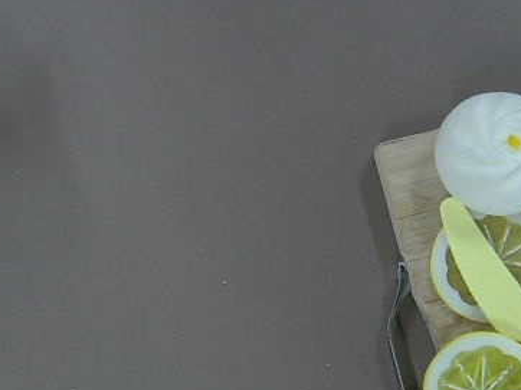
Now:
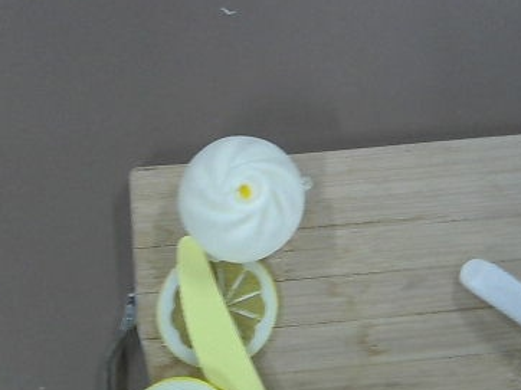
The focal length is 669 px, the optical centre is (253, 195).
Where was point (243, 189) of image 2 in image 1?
[512, 140]
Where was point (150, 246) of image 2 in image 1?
[411, 215]
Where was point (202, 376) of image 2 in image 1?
[493, 329]
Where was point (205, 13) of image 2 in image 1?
out of view
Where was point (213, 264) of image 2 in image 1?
[478, 221]
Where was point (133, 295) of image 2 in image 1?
[402, 264]
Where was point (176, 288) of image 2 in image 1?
[447, 250]
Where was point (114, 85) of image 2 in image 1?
[342, 74]
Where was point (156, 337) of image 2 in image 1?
[435, 299]
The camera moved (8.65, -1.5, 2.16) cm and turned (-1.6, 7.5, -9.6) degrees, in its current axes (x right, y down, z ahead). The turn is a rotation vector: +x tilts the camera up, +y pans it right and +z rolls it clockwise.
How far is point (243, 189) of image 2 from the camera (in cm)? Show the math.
In image 1: (512, 140)
Lens distortion: small
Without the rotation = (512, 140) rotated by (1.6, -7.5, 9.6) degrees = (423, 159)
Shift in x = 423 - 243 = 180 px
Pixels from centre = 423 - 253 = 170 px
Depth = (focal length * move right - pixels from centre * move ahead) / shift = (669 * 8.65 - 170 * 2.16) / 180 = (5786.85 - 367.2) / 180 = 5419.65 / 180 = 30.1 cm
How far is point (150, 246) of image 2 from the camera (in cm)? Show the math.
In image 1: (411, 215)
Lens distortion: small
Without the rotation = (411, 215) rotated by (1.6, -7.5, 9.6) degrees = (317, 214)
Shift in x = 317 - 150 = 167 px
Pixels from centre = 317 - 253 = 64 px
Depth = (focal length * move right - pixels from centre * move ahead) / shift = (669 * 8.65 - 64 * 2.16) / 167 = (5786.85 - 138.24) / 167 = 5648.61 / 167 = 33.8 cm
